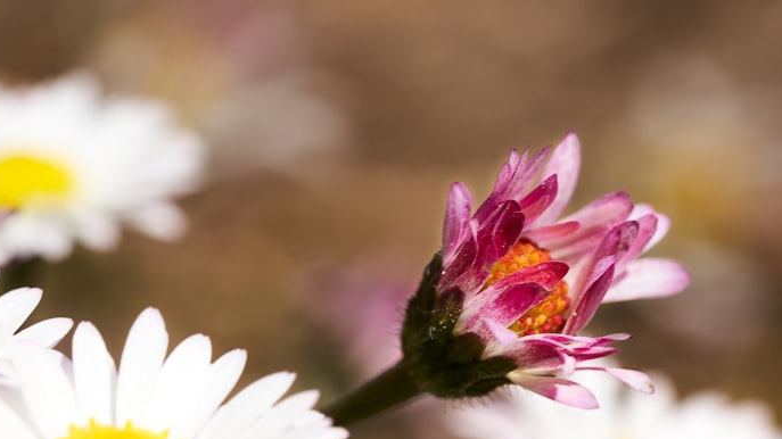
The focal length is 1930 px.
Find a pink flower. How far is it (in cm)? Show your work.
Position in the image: (533, 282)
Edges: (419, 382), (628, 198)
Size in pixels = sqrt((628 - 419)^2 + (382 - 198)^2) = 278 px
Actual size ≈ 1.5 cm
Distance = focal length * actual size / size in pixels = 1930 * 1.5 / 278 = 10.4 cm
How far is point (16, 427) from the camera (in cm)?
9.6
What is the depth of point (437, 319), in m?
0.108
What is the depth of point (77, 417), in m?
0.101
